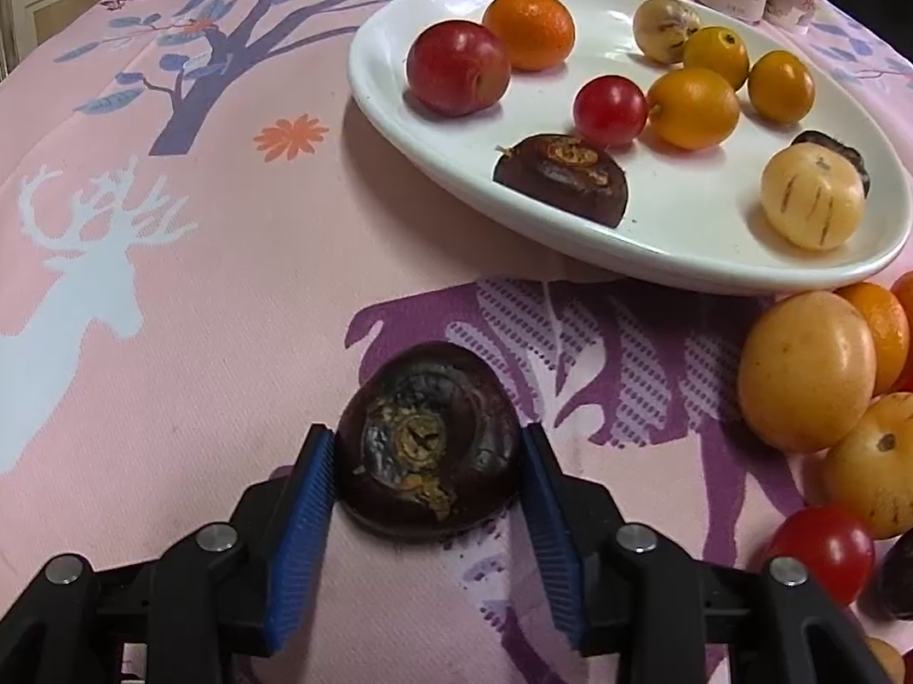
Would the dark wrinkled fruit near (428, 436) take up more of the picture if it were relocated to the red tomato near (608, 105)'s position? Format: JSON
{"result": "no"}
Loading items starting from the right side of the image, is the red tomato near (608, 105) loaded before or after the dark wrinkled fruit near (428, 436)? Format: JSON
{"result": "before"}
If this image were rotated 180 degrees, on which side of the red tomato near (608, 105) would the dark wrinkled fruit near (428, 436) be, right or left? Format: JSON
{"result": "right"}
